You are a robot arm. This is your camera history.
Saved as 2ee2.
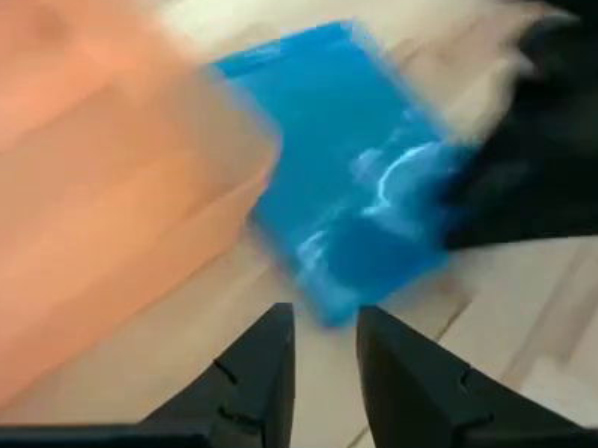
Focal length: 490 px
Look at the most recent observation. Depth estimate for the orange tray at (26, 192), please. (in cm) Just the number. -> 26.1
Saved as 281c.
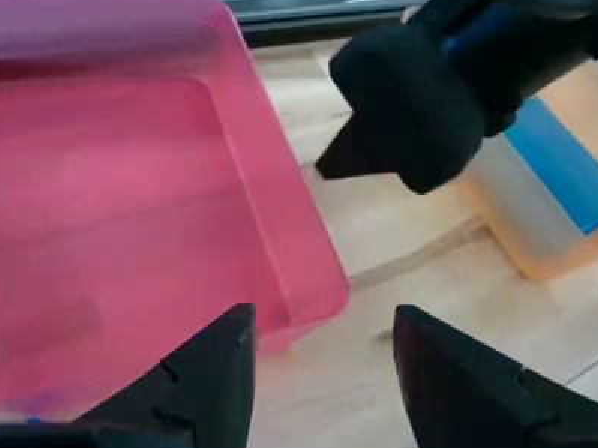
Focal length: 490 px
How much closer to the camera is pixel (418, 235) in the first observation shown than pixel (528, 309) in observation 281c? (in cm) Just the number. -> 11.2
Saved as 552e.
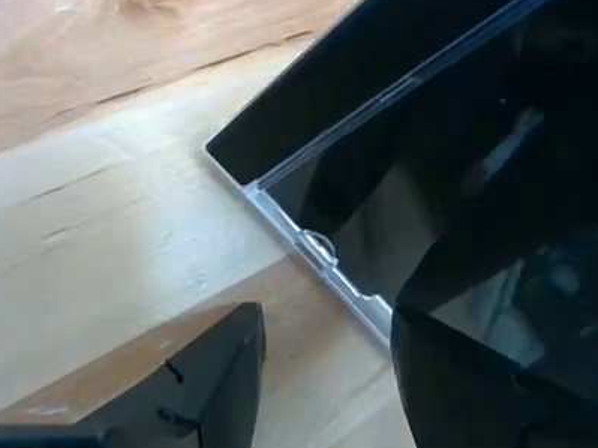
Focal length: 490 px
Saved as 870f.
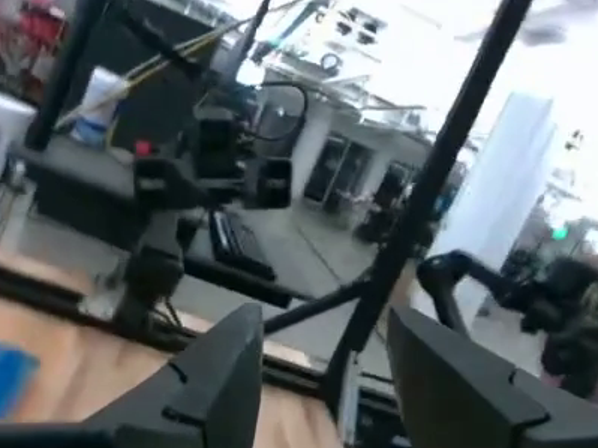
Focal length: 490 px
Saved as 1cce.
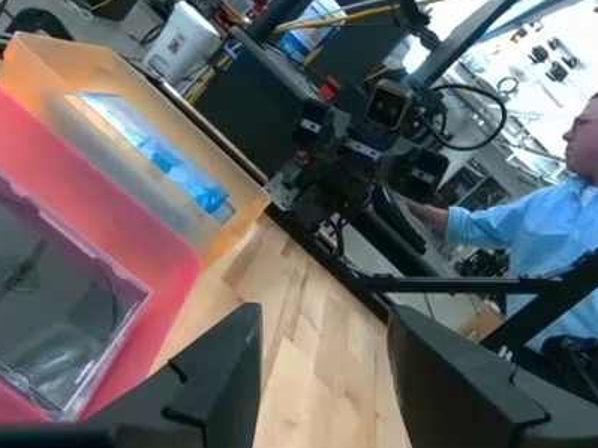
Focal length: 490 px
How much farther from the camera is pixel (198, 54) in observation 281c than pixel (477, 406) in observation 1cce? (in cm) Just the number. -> 31.7
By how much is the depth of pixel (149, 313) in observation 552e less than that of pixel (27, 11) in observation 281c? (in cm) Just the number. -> 19.8
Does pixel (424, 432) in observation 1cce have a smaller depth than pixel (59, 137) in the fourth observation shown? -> Yep
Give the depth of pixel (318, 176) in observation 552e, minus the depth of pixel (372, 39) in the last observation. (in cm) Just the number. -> -144.9
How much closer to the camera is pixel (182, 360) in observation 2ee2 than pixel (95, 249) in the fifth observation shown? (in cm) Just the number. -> 7.7
